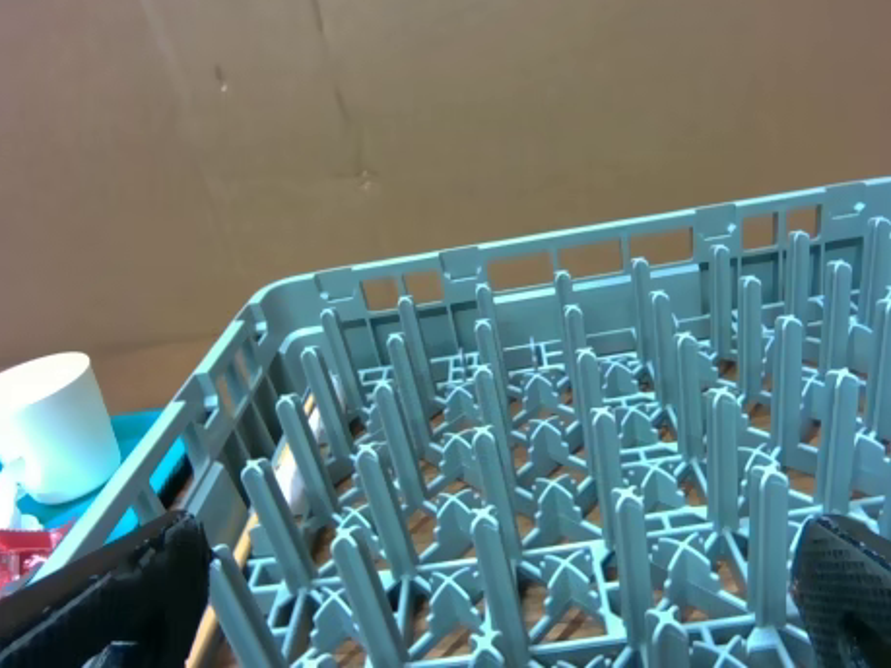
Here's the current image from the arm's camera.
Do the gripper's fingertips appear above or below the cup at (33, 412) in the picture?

below

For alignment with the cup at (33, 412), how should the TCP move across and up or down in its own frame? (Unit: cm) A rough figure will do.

29 centimeters to the left; 14 centimeters down

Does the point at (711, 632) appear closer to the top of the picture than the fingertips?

no

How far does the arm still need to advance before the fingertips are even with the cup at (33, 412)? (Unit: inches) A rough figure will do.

10 inches

